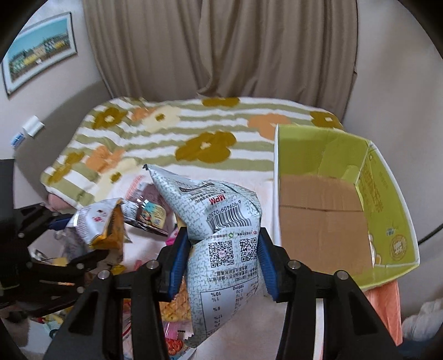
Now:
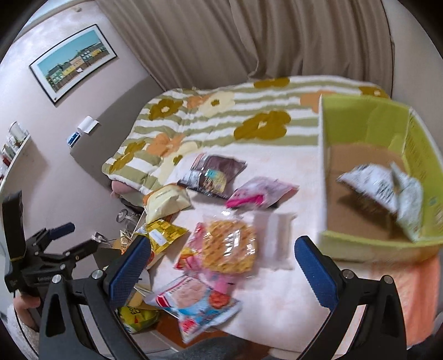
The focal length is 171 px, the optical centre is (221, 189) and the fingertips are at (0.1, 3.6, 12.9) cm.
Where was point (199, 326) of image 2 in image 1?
out of view
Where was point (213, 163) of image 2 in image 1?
[151, 194]
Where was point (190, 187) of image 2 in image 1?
[126, 220]
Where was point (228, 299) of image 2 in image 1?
[180, 344]
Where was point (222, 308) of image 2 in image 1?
[177, 354]
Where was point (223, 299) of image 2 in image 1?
[175, 345]
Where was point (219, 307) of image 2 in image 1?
[173, 353]
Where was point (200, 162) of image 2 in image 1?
[137, 192]
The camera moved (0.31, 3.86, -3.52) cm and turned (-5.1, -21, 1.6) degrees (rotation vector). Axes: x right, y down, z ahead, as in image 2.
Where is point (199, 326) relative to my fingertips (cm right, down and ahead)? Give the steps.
Match in image 1: out of view, so can't triangulate
Estimated depth ≈ 18.6 cm
Right of the camera ≈ -3.3 cm
Down from the camera ≈ 19.8 cm
From the fingertips = (right, down, depth) − fingertips = (-3.3, 19.8, 18.6) − (0.1, 3.6, 12.9) = (-3.4, 16.2, 5.7) cm
Is that point where the fingertips would close? no
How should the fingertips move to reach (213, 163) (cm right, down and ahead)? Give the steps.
Match in image 1: (151, 194)
Lens distortion: small
Corrected for the turn = (151, 194) rotated by (5.1, 21, -1.6) degrees = (217, 180)
Disparity in y = 180 − 163 = 17 px
Pixels from centre = 180 − 189 = -9 px
Depth = (focal length × move down − pixels from centre × move ahead) / disparity = (171 × 3.86 − (-9) × (-3.52)) / 17 = (660.06 − 31.68) / 17 = 628.38 / 17 = 37.0 cm
Right of the camera ≈ -1.9 cm
Down from the camera ≈ -5.5 cm
From the fingertips = (right, down, depth) − fingertips = (-1.9, -5.5, 37.0) − (0.1, 3.6, 12.9) = (-2.0, -9.1, 24.1) cm
Is that point where the fingertips would close? no
